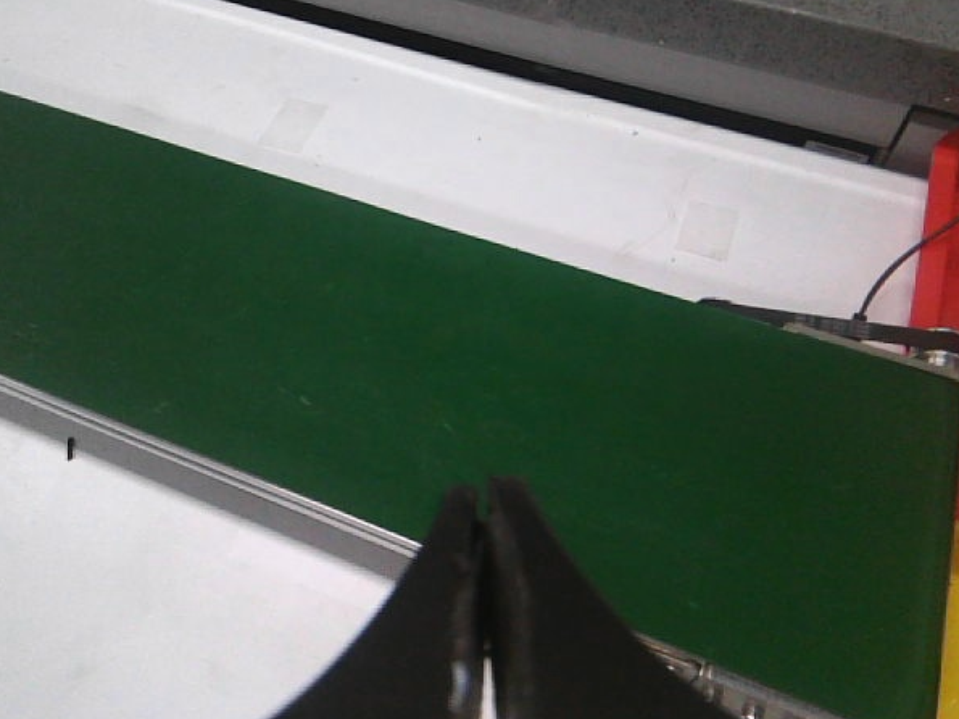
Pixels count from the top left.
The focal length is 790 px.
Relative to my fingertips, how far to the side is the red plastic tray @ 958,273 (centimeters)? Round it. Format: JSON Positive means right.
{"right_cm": 26}

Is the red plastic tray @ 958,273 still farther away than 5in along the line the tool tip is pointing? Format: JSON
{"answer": true}

